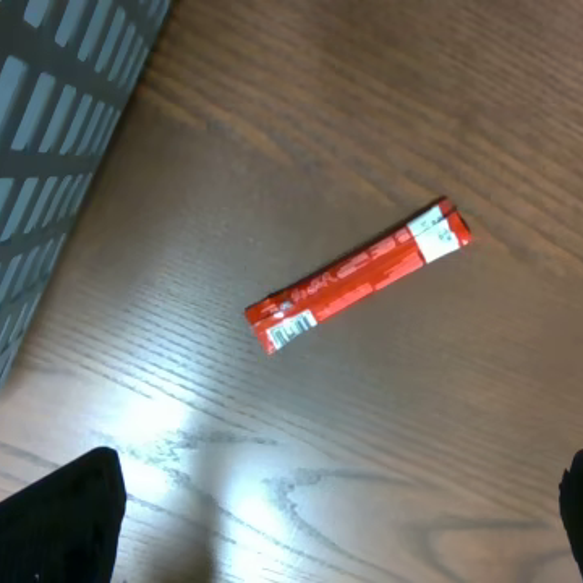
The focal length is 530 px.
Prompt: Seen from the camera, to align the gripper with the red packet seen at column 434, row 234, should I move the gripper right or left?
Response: right

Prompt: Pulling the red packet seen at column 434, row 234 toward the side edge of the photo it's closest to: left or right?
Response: right

